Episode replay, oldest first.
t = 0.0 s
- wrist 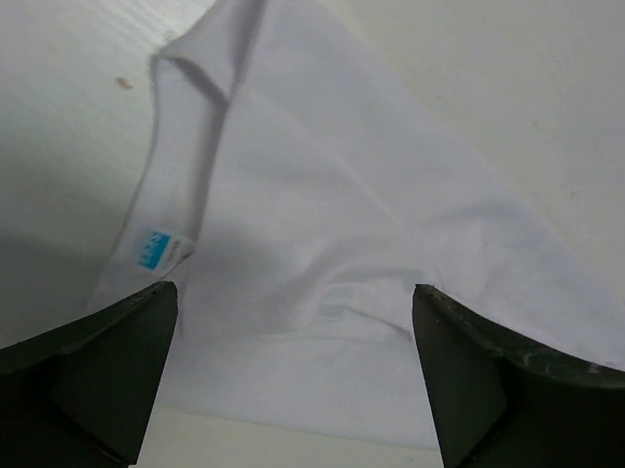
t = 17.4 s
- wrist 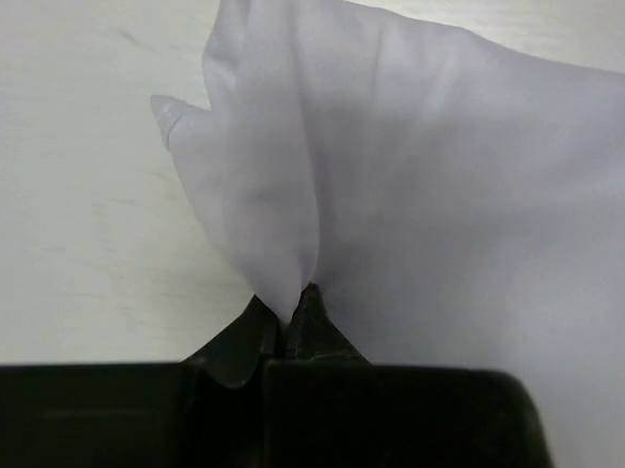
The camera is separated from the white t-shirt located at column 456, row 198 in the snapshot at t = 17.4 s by 14.5 centimetres.
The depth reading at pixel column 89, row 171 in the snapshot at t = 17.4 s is 16.5 centimetres.
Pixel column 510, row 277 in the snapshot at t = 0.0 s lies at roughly 35.2 centimetres from the camera.
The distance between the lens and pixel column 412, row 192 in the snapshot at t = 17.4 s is 14.6 centimetres.
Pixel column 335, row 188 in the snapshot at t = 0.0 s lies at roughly 24.9 centimetres from the camera.
